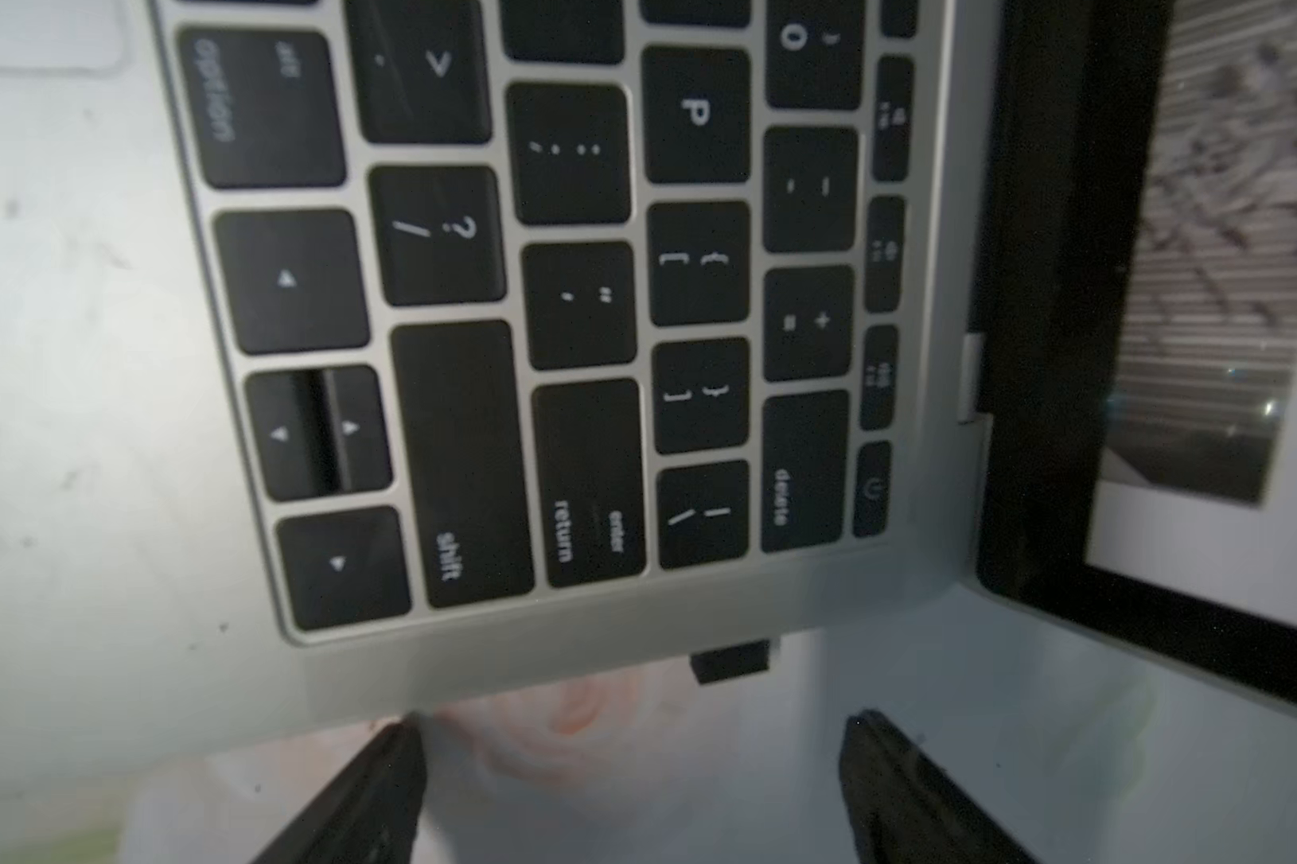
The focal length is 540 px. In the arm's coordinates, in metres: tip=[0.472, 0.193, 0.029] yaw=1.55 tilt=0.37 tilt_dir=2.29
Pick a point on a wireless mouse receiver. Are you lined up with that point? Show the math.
Wireless mouse receiver: at (731, 659)
Spot straight below the gripper: (605, 692)
Gap right in the picture ≈ 0.026 m
Gap up in the picture ≈ 0.005 m
Picture right, in the arm's axes = (cos(yaw), sin(yaw)) = (cos(1.55), sin(1.55)) = (0.021, 1.000)
Picture up, in the arm's axes = (-sin(yaw), cos(yaw)) = (-1.000, 0.021)
Move = gap right × picture right + gap up × picture up = 0.026 × (0.021, 1.000) + 0.005 × (-1.000, 0.021) = (-0.004, 0.026) m
Goal = tip + move = (0.472, 0.193) + (-0.004, 0.026) = (0.468, 0.219) m
Distance to move = √((-0.004)² + 0.026²) = 0.026 m
Lined up (within 0.02 m)? 0.026 ≥ 0.02, so no
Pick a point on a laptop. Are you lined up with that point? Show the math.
Laptop: at (95, 352)
Spot straight below the gripper: (605, 692)
Gap right in the picture ≈ -0.069 m
Gap up in the picture ≈ 0.064 m
Picture right, in the arm's axes = (cos(yaw), sin(yaw)) = (cos(1.55), sin(1.55)) = (0.021, 1.000)
Picture up, in the arm's axes = (-sin(yaw), cos(yaw)) = (-1.000, 0.021)
Move = gap right × picture right + gap up × picture up = -0.069 × (0.021, 1.000) + 0.064 × (-1.000, 0.021) = (-0.065, -0.068) m
Goal = tip + move = (0.472, 0.193) + (-0.065, -0.068) = (0.407, 0.125) m
Distance to move = √((-0.065)² + (-0.068)²) = 0.094 m
Lined up (within 0.02 m)? 0.094 ≥ 0.02, so no
